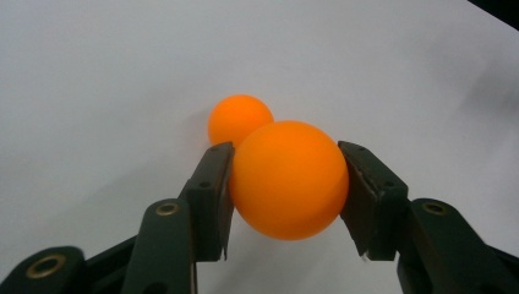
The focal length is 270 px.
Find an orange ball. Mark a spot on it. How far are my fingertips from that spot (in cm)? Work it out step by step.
Where the fingertips would meet: pixel (282, 164), depth: about 11.4 cm
Orange ball: pixel (288, 179), depth: about 7.3 cm
Ahead = object depth - fingertip depth = 7.3 - 11.4 = -4.1 cm
Right of the fingertips: about -0.2 cm
Down from the fingertips: about 0.1 cm
Total distance = sqrt(ahead^2 + right^2 + down^2) = sqrt((-4.1)^2 + (-0.2)^2 + 0.1^2) = 4.1 cm
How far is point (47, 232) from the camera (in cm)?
13.0
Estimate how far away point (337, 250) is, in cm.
15.6
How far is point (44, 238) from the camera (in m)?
0.13
